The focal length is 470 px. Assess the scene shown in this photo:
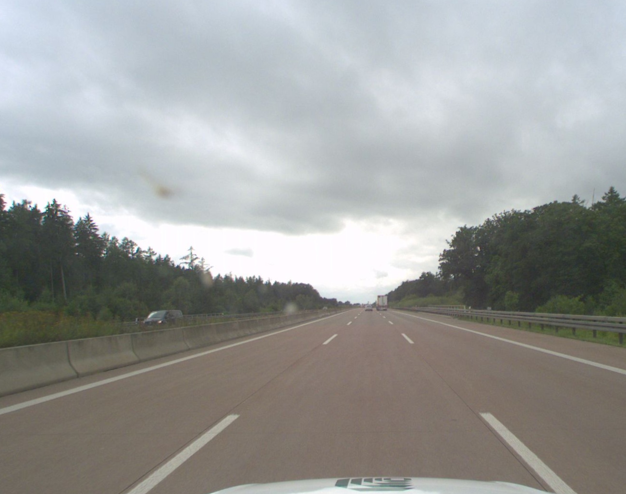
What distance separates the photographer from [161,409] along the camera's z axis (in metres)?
7.08

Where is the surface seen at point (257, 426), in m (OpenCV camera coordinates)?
(-0.67, 2.24, 5.76)

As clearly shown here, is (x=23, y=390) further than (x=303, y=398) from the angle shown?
Yes

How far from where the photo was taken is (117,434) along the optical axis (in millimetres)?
5760

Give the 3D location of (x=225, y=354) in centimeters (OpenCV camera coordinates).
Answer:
(-273, 345, 1514)

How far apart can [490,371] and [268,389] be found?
4932 mm

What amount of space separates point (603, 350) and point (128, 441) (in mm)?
13518

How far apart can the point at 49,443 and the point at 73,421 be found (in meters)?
1.13

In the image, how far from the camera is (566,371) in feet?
30.7

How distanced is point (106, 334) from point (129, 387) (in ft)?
13.3

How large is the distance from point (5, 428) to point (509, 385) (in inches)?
304

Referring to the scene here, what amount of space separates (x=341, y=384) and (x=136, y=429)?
3923 mm

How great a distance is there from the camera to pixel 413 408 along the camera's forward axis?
21.2 feet

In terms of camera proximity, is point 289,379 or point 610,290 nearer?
point 289,379

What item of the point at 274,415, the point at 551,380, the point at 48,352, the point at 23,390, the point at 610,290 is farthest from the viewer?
the point at 610,290

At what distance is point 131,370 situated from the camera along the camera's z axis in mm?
11793

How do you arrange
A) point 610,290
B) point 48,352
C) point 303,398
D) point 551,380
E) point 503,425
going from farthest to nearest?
point 610,290 → point 48,352 → point 551,380 → point 303,398 → point 503,425

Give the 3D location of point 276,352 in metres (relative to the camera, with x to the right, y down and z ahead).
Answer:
(-1.13, 3.45, 15.25)

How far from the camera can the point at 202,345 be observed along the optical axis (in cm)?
1811

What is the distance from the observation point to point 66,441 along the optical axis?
548 centimetres

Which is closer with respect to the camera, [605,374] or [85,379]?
[605,374]

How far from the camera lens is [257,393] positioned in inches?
315

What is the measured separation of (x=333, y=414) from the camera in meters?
6.32
